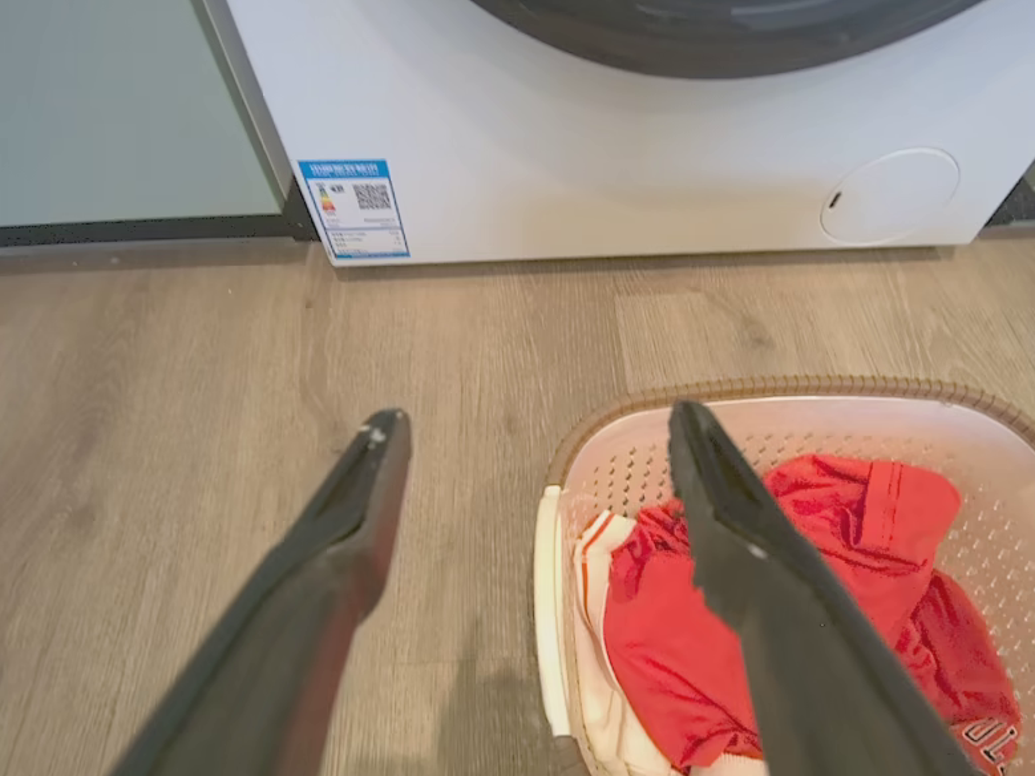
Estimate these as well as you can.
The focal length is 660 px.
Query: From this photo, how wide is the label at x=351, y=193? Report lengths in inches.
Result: 2.9 inches
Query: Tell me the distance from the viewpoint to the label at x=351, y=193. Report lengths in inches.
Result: 20.8 inches
